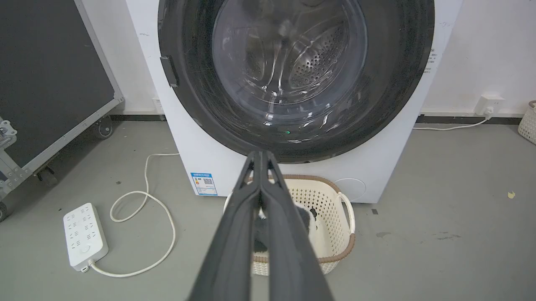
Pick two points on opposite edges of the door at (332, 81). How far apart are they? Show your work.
Real size ~ 46.7 cm
Edges: (178, 81), (418, 81)
Size in pixels = 418 - 178 = 240 px
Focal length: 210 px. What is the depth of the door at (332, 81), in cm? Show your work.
Depth = focal length * real size / size in pixels = 210 * 46.7 / 240 = 40.9 cm
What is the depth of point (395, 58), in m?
0.352
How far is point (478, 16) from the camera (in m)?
0.744
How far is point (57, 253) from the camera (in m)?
0.599
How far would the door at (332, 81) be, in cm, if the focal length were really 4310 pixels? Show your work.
Depth = focal length * real size / size in pixels = 4310 * 46.7 / 240 = 838.7 cm
